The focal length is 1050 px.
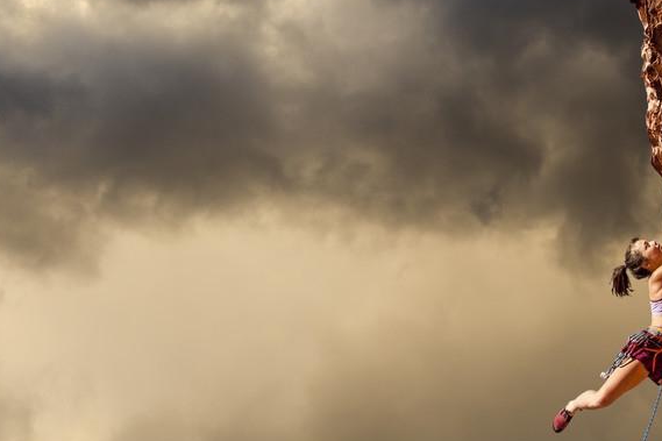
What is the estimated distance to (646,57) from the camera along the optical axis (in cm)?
1406

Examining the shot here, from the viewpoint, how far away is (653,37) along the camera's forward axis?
13.6 meters

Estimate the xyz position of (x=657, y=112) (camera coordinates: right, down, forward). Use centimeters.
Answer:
(450, -149, 1409)

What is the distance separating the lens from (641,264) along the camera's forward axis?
12904 millimetres

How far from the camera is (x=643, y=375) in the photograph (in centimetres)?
1252

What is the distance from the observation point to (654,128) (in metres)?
14.2

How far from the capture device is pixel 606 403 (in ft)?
41.6

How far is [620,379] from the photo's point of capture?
1251cm

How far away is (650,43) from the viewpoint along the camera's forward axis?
13791 millimetres

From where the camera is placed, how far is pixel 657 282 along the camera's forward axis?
12.6 meters
